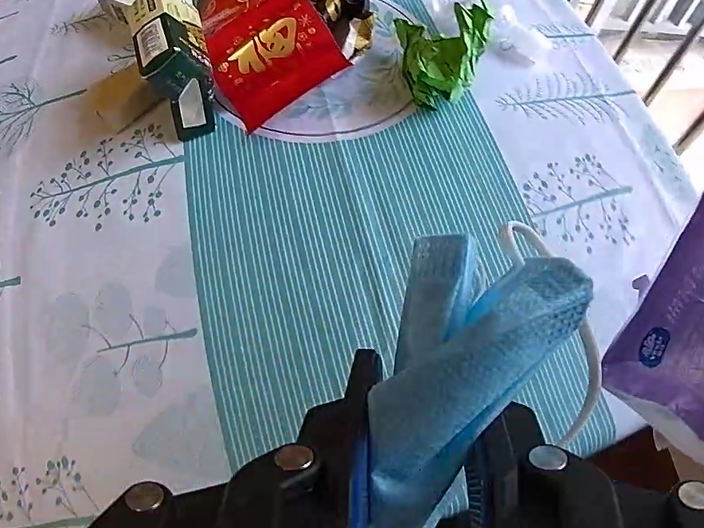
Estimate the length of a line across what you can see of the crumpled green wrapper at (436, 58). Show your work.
Real size: about 6.6 cm
Endpoints: (401, 67), (485, 46)
Apparent size = sqrt((485 - 401)^2 + (67 - 46)^2) = 87 px
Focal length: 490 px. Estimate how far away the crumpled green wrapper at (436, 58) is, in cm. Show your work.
Distance from the camera = focal length * real size / apparent size = 490 * 6.6 / 87 = 37.2 cm
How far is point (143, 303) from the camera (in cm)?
26.5
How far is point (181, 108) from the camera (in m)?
0.30
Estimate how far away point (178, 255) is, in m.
0.28
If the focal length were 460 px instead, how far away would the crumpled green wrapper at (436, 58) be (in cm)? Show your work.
Distance from the camera = focal length * real size / apparent size = 460 * 6.6 / 87 = 34.9 cm
